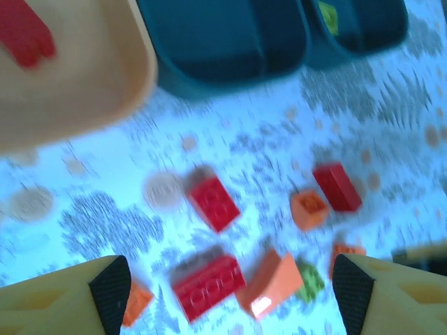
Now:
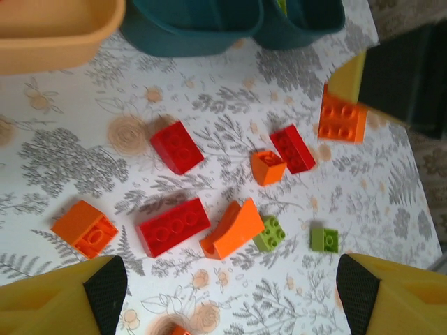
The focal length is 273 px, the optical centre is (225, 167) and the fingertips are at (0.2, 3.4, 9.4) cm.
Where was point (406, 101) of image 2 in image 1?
out of view
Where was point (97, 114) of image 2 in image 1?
[132, 172]
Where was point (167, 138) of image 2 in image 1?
[203, 193]
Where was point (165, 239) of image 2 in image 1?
[201, 301]
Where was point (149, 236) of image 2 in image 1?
[185, 299]
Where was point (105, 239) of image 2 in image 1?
[142, 304]
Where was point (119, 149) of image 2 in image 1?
[153, 206]
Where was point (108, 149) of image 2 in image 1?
[143, 207]
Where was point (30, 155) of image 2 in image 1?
[69, 222]
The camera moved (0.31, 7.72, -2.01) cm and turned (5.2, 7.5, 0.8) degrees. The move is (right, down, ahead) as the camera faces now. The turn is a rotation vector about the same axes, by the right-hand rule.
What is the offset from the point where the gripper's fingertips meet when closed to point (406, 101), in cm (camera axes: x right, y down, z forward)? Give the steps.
Same point in image 1: out of view, so can't triangulate
Depth: about 16.3 cm
Right of the camera = (x - centre x) * depth / focal length = (406 - 225) * 16.3 / 273 = 10.8 cm
Down from the camera = (y - centre y) * depth / focal length = (101 - 167) * 16.3 / 273 = -3.9 cm
Offset = (right, down, depth) - fingertips = (10.8, -3.9, 16.3) - (0.2, 3.4, 9.4) = (10.6, -7.3, 6.9) cm
Would closing now pinch that exact spot? no
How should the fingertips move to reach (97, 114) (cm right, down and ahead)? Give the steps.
Same point in image 1: (132, 172)
Lens distortion: small
With the camera's turn undone = (132, 172) rotated by (-5.2, -7.5, -0.8) degrees = (90, 200)
Shift in y = 200 - 114 = 86 px
Pixels from centre = 200 - 167 = 33 px
Depth = (focal length * move down - pixels from centre * move ahead) / shift = (273 * 7.72 - 33 * (-2.01)) / 86 = (2107.56 - (-66.33)) / 86 = 2173.89 / 86 = 25.3 cm
Right of the camera: about -12.0 cm
Down from the camera: about -5.0 cm
Offset = (right, down, depth) - fingertips = (-12.0, -5.0, 25.3) - (0.2, 3.4, 9.4) = (-12.2, -8.4, 15.9) cm
Would closing now pinch that exact spot? no
